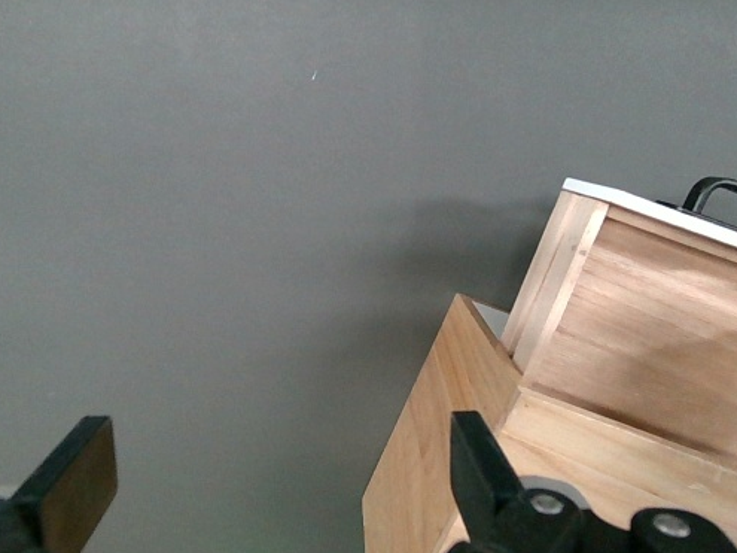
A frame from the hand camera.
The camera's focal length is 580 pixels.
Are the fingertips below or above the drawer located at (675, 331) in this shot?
The fingertips appear below the drawer located at (675, 331) in the shot.

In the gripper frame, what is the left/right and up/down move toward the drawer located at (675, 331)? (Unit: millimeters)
You'd move 292 mm to the right and 42 mm down.

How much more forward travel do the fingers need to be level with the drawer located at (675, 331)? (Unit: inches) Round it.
Looks like 11 in.

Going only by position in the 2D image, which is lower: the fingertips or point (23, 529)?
In the 2D image, point (23, 529) appears lower than the fingertips.

